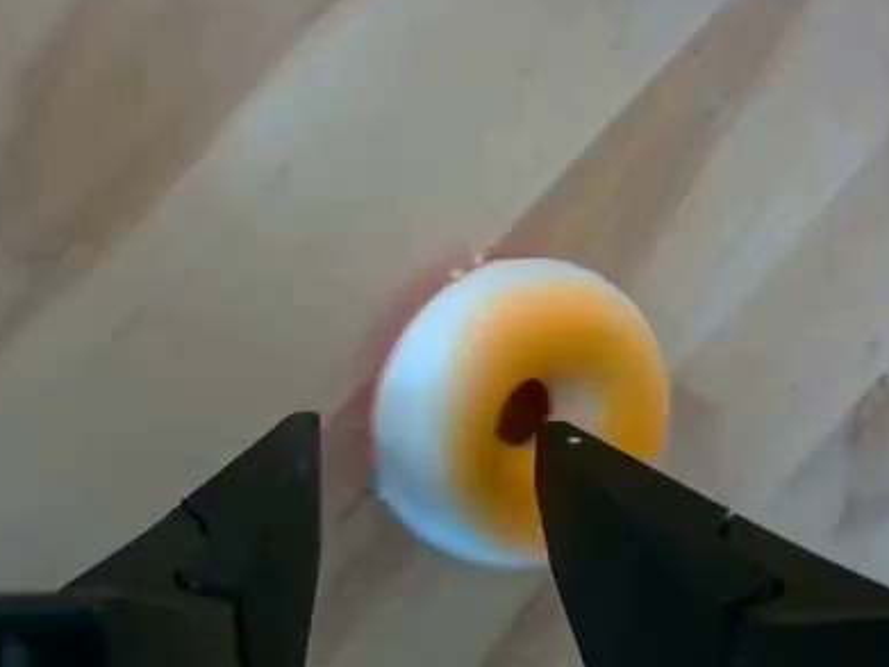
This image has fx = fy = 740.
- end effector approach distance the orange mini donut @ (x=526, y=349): 0.7 inches
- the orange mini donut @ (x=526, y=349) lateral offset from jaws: Right by 0.6 inches
